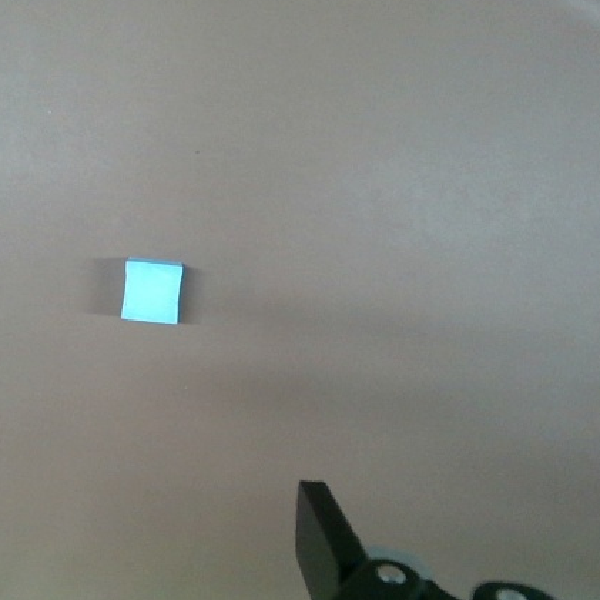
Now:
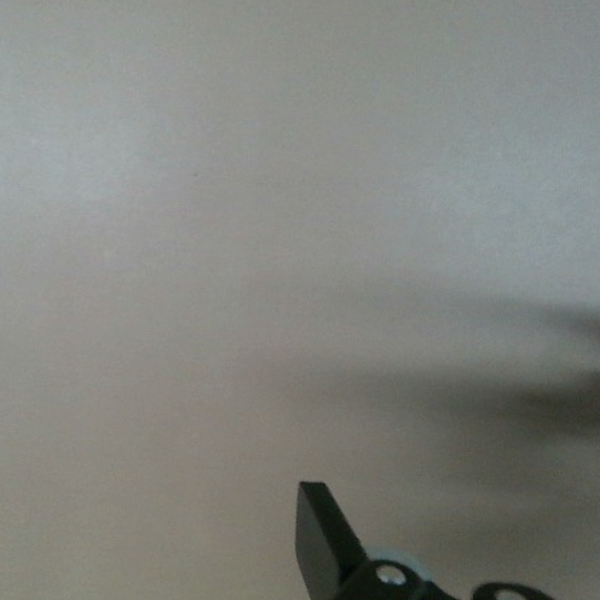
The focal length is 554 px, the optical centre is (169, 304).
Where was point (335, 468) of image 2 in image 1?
[308, 418]
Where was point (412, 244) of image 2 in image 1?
[378, 225]
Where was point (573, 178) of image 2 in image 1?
[502, 178]
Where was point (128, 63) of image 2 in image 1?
[143, 50]
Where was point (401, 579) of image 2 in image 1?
on the gripper
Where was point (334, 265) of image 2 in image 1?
[314, 241]
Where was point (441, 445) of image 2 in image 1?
[394, 397]
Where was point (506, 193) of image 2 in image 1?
[452, 186]
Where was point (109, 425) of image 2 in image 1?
[109, 381]
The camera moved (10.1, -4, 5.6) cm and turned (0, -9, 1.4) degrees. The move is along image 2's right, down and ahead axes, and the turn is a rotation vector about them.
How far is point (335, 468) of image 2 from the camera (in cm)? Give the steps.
Same point in image 1: (308, 418)
Lens distortion: small
With the camera's turn undone = (308, 418) rotated by (0, 9, -1.4) degrees = (408, 420)
Parallax in x = 408 - 335 = 73 px
Pixels from centre = 408 - 169 = 239 px
Depth = (focal length · move right - pixels from centre · move ahead) / parallax = (554 · 10.1 - 239 · 5.6) / 73 = (5595.4 - 1338.4) / 73 = 4257 / 73 = 58.3 cm
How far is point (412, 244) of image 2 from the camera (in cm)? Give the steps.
Same point in image 1: (378, 225)
Lens distortion: small
With the camera's turn undone = (378, 225) rotated by (0, 9, -1.4) degrees = (482, 212)
Parallax in x = 482 - 412 = 70 px
Pixels from centre = 482 - 169 = 313 px
Depth = (focal length · move right - pixels from centre · move ahead) / parallax = (554 · 10.1 - 313 · 5.6) / 70 = (5595.4 - 1752.8) / 70 = 3842.6 / 70 = 54.9 cm
